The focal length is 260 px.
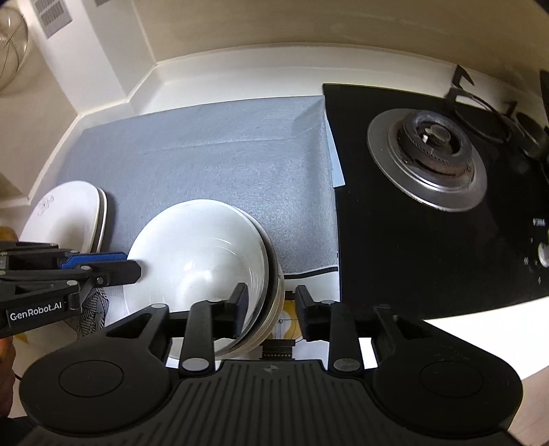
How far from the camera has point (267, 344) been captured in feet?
0.760

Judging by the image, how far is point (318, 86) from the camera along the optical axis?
42.4 centimetres

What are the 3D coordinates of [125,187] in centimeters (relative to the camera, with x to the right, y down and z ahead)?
(-22.7, -6.5, 34.8)

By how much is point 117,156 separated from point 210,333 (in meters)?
0.435

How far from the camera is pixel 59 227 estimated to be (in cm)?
30.5

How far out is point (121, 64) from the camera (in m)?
0.351

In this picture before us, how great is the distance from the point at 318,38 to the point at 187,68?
291mm

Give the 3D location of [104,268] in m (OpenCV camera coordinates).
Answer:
(-0.114, 0.026, 0.147)

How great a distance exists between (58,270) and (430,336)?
7.39 inches

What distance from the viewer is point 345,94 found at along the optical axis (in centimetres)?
40.1

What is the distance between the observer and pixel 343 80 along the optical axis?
0.432 meters

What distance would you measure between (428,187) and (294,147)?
192 millimetres

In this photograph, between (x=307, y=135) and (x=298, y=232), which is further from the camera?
(x=307, y=135)

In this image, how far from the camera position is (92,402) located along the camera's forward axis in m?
0.035

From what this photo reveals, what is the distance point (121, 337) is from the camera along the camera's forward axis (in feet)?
0.222

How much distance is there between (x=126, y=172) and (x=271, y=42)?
15.07 inches

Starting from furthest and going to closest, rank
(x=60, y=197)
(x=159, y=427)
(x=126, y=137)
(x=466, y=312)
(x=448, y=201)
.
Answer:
(x=126, y=137)
(x=60, y=197)
(x=448, y=201)
(x=466, y=312)
(x=159, y=427)

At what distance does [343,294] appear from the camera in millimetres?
245

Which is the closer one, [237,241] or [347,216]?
[237,241]

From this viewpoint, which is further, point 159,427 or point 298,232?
point 298,232

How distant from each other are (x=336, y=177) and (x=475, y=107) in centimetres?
41.8

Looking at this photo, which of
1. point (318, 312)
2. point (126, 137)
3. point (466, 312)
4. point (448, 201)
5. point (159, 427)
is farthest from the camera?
point (126, 137)

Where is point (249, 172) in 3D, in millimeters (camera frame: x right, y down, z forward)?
(-29, -76, 333)
